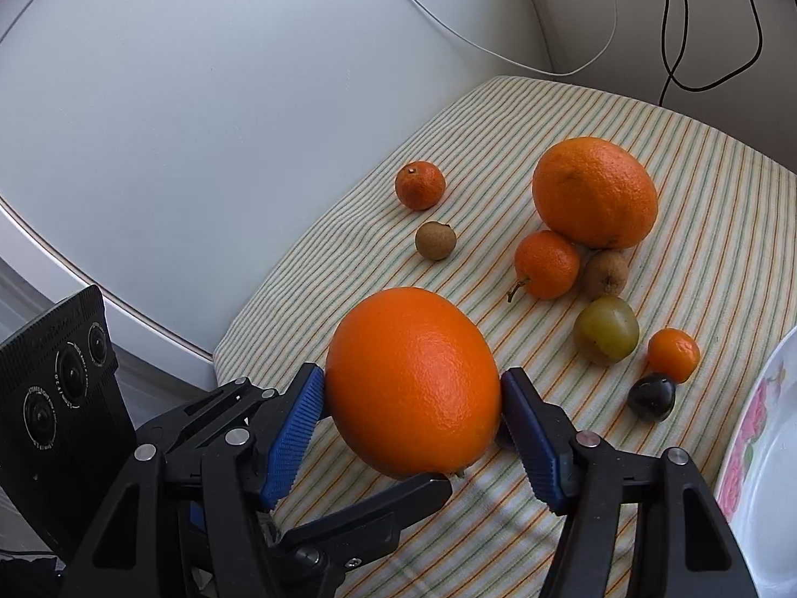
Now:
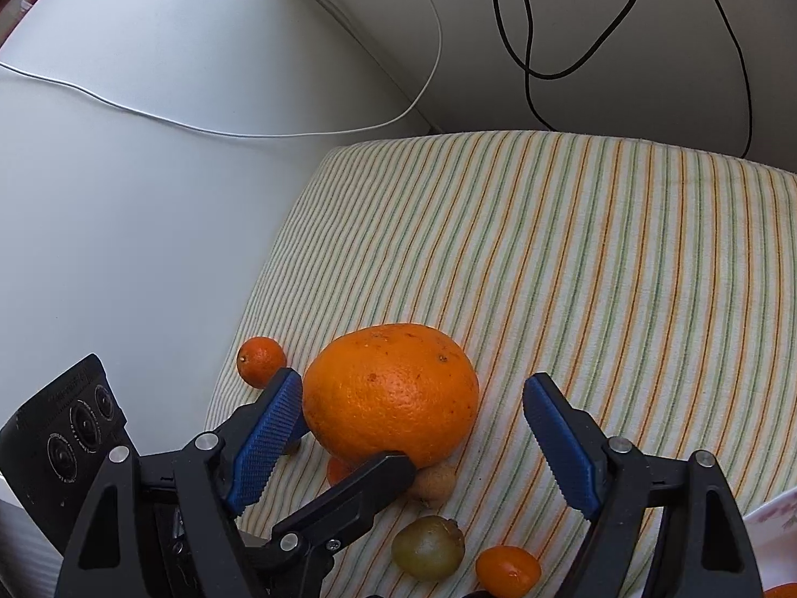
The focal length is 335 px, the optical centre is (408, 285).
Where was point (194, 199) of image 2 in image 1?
[391, 49]
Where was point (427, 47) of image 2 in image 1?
[594, 36]
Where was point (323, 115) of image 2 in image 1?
[499, 48]
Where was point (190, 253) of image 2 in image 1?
[368, 88]
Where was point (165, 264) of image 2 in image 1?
[343, 84]
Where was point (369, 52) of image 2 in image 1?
[543, 22]
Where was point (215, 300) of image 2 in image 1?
[368, 138]
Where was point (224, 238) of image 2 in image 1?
[399, 93]
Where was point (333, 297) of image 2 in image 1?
[511, 155]
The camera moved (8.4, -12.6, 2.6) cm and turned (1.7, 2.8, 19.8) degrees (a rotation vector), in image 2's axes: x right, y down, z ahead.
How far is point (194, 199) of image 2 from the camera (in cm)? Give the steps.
Match in image 1: (391, 49)
Lens distortion: too large to triangulate
Depth: about 24.6 cm
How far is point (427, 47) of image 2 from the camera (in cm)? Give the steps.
Match in image 1: (594, 36)
Lens distortion: too large to triangulate
Depth: about 28.0 cm
